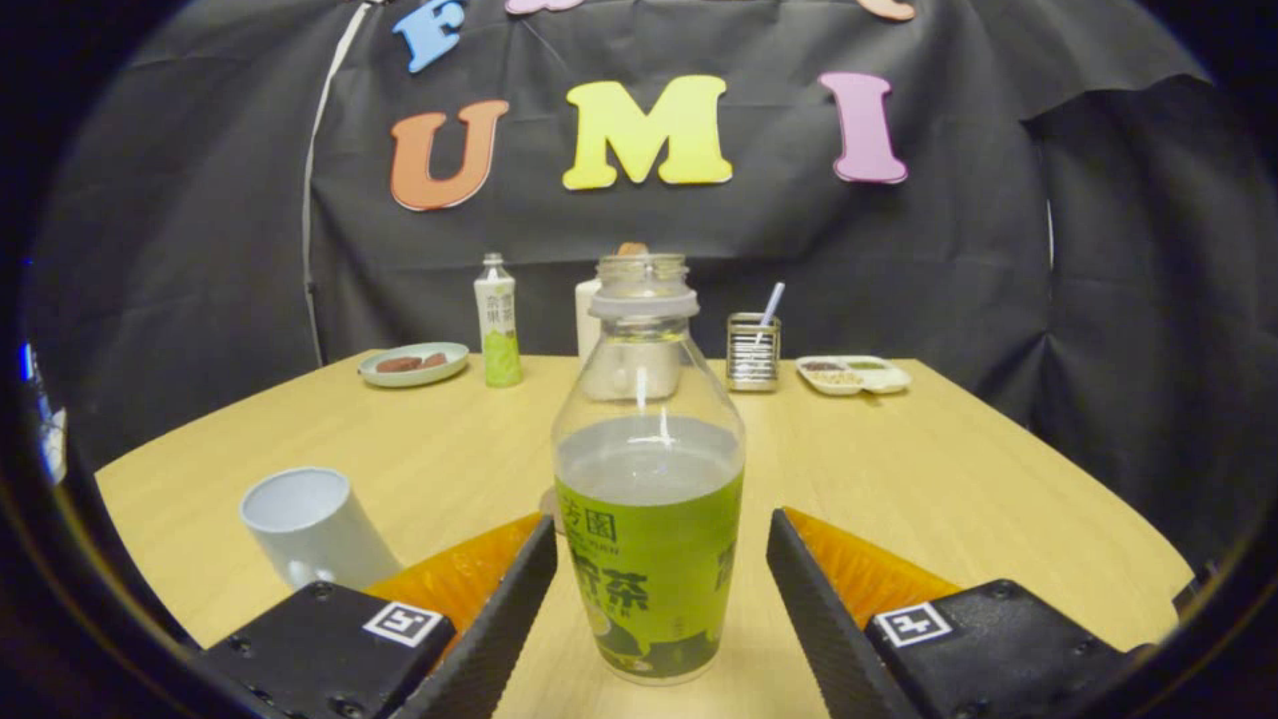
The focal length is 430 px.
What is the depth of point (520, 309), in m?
0.831
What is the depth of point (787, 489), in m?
0.330
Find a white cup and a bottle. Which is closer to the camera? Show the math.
White cup: at (339, 549), depth ≈ 13.9 cm
Bottle: at (648, 433), depth ≈ 11.5 cm
Comparison: 11.5 < 13.9
Answer: bottle
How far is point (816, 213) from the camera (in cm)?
73.6
